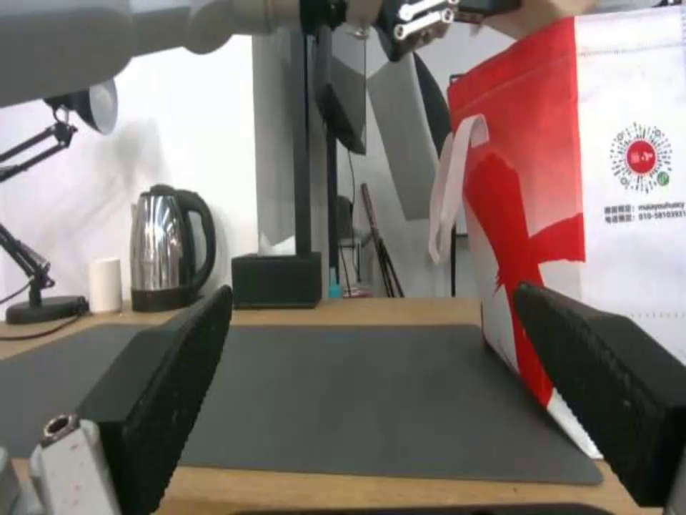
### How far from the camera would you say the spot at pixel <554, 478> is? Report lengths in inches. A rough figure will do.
11 in

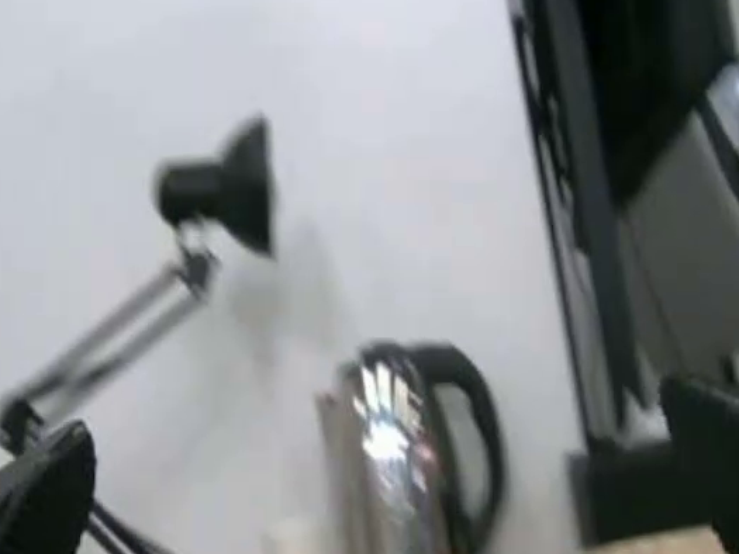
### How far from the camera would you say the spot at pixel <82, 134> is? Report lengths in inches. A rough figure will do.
40 in

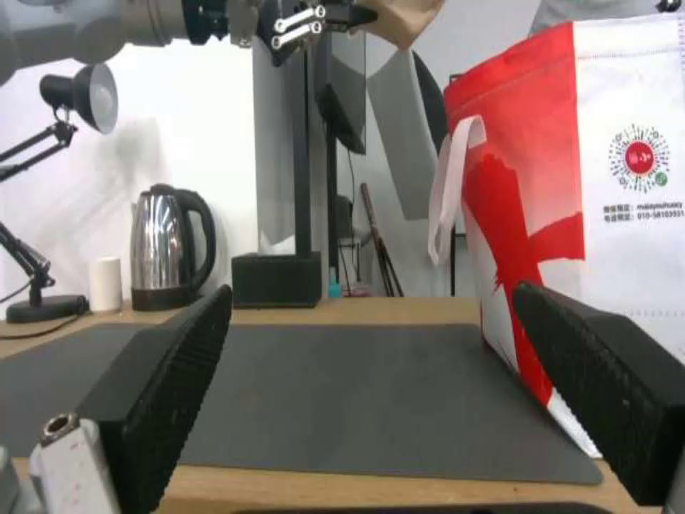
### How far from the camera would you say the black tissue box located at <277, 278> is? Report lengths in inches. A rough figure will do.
33 in

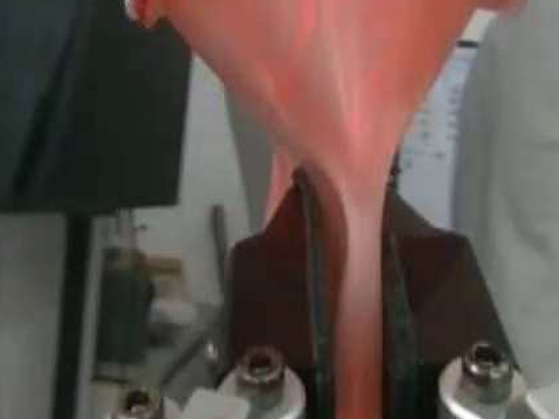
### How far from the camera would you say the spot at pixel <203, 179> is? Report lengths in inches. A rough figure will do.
109 in

